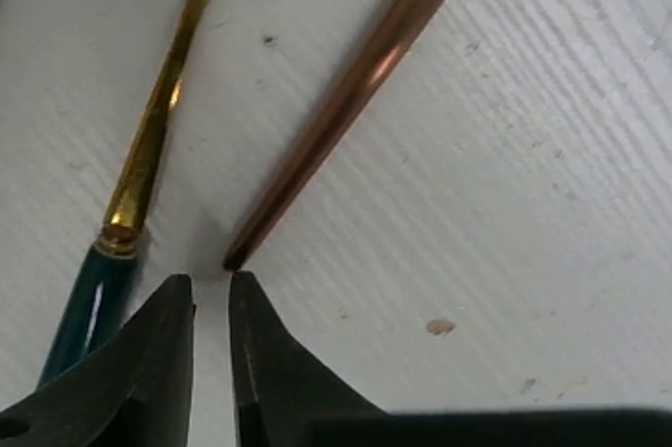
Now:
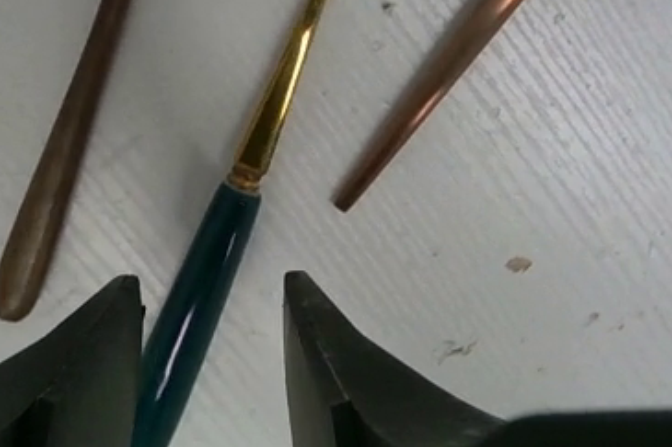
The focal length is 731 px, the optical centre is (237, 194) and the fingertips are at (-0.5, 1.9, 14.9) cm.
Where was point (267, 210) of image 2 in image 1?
[144, 274]
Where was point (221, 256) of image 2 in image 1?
[88, 330]
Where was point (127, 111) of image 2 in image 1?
out of view
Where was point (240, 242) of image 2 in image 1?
[111, 313]
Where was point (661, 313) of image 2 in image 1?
[609, 379]
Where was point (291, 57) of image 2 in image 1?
[160, 103]
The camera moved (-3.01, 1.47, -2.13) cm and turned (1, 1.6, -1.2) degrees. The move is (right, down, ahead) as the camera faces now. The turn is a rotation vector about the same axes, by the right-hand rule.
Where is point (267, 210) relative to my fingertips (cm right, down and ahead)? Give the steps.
Match in image 1: (144, 274)
Lens distortion: small
Corrected for the turn = (144, 274) rotated by (-1, -1.6, 1.2) degrees = (121, 285)
Parallax in x = 121 - 267 = -146 px
Pixels from centre = 121 - 237 = -116 px
Depth = (focal length * move right - pixels from centre * move ahead) / parallax = (731 * (-3.01) - (-116) * (-2.13)) / (-146) = (-2200.31 - 247.08) / (-146) = -2447.39 / (-146) = 16.8 cm
Right of the camera = (x - centre x) * depth / focal length = (267 - 237) * 16.8 / 731 = 0.7 cm
Down from the camera = (y - centre y) * depth / focal length = (210 - 194) * 16.8 / 731 = 0.4 cm
Offset = (right, down, depth) - fingertips = (0.7, 0.4, 16.8) - (-0.5, 1.9, 14.9) = (1.2, -1.5, 1.9) cm
Between the fingers? no
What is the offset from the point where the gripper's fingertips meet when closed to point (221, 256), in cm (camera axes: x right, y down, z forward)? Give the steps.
Match in image 1: (88, 330)
Lens distortion: small
Corrected for the turn = (88, 330) rotated by (-1, -1.6, 1.2) degrees = (63, 341)
Parallax in x = 63 - 221 = -158 px
Pixels from centre = 63 - 237 = -174 px
Depth = (focal length * move right - pixels from centre * move ahead) / parallax = (731 * (-3.01) - (-174) * (-2.13)) / (-158) = (-2200.31 - 370.62) / (-158) = -2570.93 / (-158) = 16.3 cm
Right of the camera = (x - centre x) * depth / focal length = (221 - 237) * 16.3 / 731 = -0.4 cm
Down from the camera = (y - centre y) * depth / focal length = (256 - 194) * 16.3 / 731 = 1.4 cm
Offset = (right, down, depth) - fingertips = (-0.4, 1.4, 16.3) - (-0.5, 1.9, 14.9) = (0.1, -0.5, 1.4) cm
Between the fingers? maybe
